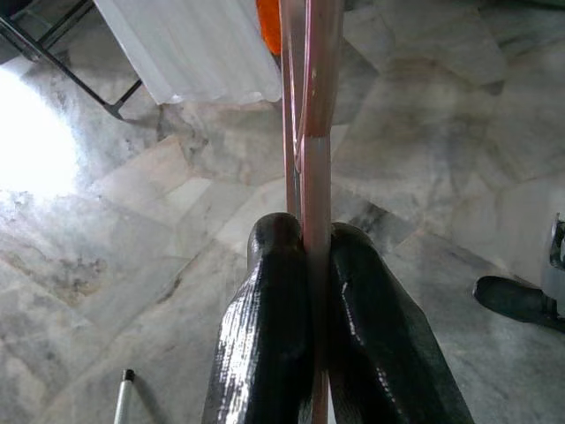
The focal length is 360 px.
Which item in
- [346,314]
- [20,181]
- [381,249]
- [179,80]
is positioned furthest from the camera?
[20,181]

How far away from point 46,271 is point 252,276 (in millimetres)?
1178

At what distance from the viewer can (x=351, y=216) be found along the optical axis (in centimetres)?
83.9

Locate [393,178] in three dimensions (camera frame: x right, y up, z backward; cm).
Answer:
(25.7, 7.7, -85.7)

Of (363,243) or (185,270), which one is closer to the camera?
(363,243)

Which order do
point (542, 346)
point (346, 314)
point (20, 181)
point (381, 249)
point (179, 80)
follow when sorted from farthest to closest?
point (20, 181), point (179, 80), point (381, 249), point (542, 346), point (346, 314)

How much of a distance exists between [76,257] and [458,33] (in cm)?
123.9

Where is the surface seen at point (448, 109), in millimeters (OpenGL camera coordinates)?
(411, 257, -903)

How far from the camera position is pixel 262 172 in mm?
955

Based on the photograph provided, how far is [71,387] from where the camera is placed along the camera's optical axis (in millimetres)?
841

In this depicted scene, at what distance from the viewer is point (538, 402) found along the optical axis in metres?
0.591

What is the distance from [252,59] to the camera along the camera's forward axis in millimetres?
903

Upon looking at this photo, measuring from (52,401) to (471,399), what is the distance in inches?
35.74

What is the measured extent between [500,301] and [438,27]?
0.773 m

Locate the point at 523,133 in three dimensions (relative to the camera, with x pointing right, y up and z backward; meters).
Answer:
(0.559, 0.181, -0.835)

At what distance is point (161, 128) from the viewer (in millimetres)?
1140

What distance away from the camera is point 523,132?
838 millimetres

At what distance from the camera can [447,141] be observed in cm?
86.7

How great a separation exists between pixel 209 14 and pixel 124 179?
21.39 inches

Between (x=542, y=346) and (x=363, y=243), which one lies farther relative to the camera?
(x=542, y=346)

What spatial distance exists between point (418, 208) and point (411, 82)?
1.232 ft

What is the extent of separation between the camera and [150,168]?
3.534 ft

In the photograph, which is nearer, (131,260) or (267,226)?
(267,226)
